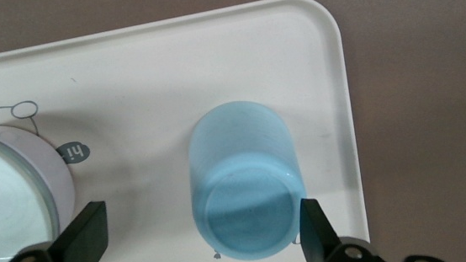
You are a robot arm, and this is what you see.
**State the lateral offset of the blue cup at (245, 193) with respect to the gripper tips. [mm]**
20 millimetres right

